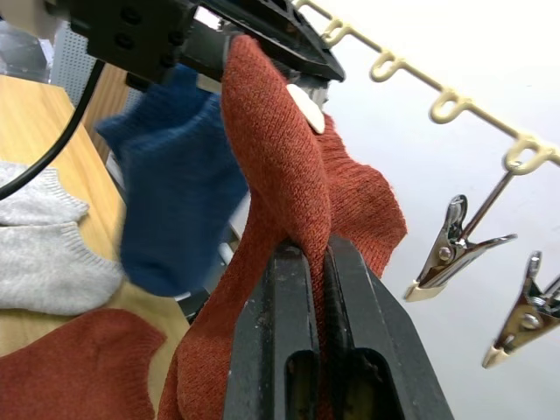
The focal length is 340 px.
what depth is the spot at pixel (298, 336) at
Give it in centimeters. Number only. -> 6.0
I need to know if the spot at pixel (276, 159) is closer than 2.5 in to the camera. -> no
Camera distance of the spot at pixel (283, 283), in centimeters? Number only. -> 7.0
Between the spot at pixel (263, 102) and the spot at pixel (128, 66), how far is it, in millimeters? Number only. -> 60
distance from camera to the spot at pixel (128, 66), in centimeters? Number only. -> 11.8
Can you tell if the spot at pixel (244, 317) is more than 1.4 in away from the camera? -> yes
